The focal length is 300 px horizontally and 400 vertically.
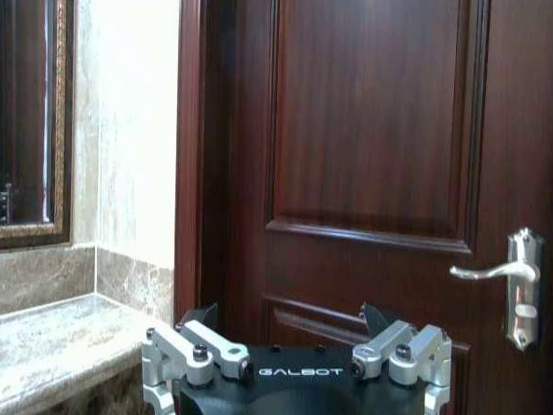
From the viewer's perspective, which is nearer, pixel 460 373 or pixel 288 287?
pixel 460 373

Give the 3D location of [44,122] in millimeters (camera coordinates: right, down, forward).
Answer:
(-652, -178, 851)

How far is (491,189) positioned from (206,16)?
2.128 ft

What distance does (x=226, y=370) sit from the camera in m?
0.13

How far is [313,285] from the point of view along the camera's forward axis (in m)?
0.69

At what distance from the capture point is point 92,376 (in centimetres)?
59.4

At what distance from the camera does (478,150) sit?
1.712 feet

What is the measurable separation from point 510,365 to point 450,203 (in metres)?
0.22

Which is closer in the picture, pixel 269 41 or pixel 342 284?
pixel 342 284

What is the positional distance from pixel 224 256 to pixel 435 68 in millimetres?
571

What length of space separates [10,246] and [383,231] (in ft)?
2.95

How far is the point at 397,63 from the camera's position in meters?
0.59

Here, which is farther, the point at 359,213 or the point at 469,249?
the point at 359,213

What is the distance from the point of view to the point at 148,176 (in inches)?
32.82

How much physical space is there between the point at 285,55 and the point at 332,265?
15.05 inches

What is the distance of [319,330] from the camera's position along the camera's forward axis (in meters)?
0.68

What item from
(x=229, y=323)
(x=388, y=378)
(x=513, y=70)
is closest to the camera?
(x=388, y=378)

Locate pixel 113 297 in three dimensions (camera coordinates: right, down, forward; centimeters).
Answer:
(-47.7, 19.8, 88.5)

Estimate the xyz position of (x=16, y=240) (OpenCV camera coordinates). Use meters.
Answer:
(-0.662, 0.063, 0.769)

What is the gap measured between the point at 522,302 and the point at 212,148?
64.9cm

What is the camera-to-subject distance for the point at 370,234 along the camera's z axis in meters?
0.62

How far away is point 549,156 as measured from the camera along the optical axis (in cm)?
47.1

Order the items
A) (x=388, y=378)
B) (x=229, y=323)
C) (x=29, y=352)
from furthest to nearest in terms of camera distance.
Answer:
1. (x=229, y=323)
2. (x=29, y=352)
3. (x=388, y=378)
